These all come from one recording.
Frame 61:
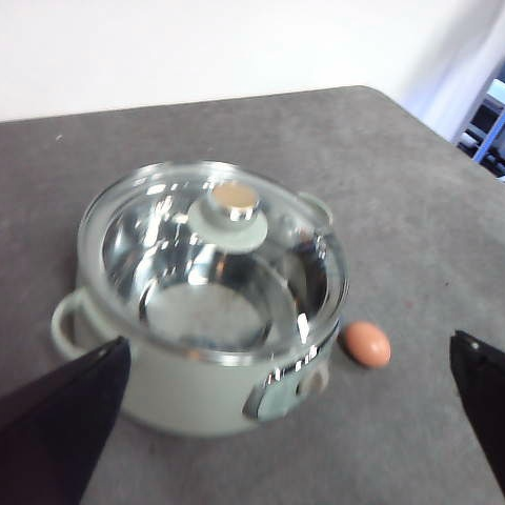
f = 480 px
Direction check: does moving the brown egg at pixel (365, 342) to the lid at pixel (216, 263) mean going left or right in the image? left
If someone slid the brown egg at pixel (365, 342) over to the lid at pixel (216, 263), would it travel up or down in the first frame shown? up
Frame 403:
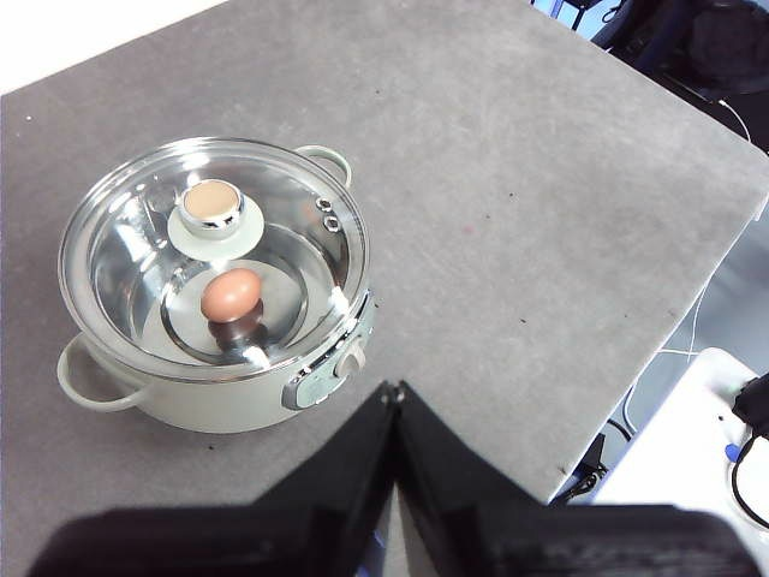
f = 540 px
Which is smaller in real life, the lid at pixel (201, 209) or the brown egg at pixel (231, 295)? the brown egg
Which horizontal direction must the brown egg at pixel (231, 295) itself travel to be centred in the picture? right
